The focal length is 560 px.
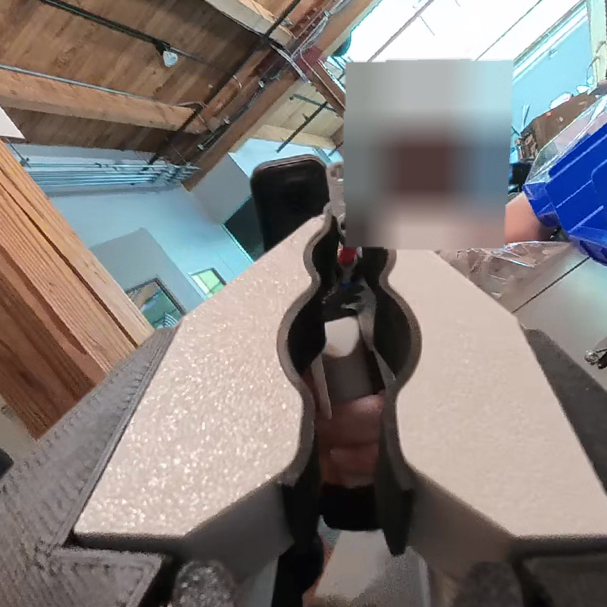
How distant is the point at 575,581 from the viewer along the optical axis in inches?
2.33

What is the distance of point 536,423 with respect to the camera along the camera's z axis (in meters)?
0.08

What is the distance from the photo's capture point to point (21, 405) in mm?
889

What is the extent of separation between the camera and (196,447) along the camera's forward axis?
0.08 metres

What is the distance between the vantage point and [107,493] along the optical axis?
0.07m

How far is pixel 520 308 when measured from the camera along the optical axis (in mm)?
652

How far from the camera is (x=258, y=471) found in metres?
0.07

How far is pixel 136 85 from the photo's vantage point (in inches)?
187.25
